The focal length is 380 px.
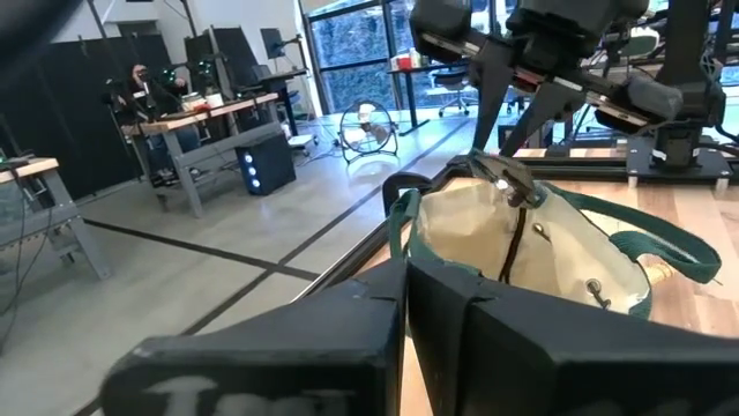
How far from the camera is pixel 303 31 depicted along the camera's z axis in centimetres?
535.9

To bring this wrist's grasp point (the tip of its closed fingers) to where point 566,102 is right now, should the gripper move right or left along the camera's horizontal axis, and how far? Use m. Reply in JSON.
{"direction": "right", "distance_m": 0.120}

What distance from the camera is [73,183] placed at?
4117mm

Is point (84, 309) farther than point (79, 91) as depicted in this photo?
No

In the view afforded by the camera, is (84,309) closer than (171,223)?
Yes

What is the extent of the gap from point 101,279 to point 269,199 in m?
1.50

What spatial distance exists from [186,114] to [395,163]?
2012 mm

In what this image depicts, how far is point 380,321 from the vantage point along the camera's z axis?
52 millimetres

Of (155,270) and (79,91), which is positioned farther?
(79,91)

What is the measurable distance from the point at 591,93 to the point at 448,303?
9.76 inches

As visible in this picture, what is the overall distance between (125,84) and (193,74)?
24.01 inches

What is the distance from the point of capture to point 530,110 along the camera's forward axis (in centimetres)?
25.5

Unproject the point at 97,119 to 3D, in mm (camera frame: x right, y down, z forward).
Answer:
(-3143, -1056, 4239)

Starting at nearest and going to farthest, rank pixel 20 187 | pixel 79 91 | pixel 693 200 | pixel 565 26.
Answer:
pixel 565 26
pixel 693 200
pixel 20 187
pixel 79 91

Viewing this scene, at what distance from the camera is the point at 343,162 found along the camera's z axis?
14.142ft

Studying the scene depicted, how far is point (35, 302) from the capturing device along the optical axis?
2.48 meters

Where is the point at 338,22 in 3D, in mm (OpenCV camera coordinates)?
(-451, -2608, 5128)

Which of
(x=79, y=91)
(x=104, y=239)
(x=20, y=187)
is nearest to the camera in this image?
(x=20, y=187)

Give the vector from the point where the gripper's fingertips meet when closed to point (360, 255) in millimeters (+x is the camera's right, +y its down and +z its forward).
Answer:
(-25, 42, 406)

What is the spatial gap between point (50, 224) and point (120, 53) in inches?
113.79

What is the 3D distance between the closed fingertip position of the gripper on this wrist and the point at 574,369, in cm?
7.4

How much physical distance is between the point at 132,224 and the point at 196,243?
1183mm

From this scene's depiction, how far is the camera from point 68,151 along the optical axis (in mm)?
4044

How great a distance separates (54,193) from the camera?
2.41m

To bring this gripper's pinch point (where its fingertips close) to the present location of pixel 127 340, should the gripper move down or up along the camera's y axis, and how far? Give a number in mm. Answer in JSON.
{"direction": "down", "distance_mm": 652}

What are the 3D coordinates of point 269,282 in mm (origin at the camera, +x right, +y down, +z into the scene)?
(-610, 423, 2233)

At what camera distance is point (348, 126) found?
4768 millimetres
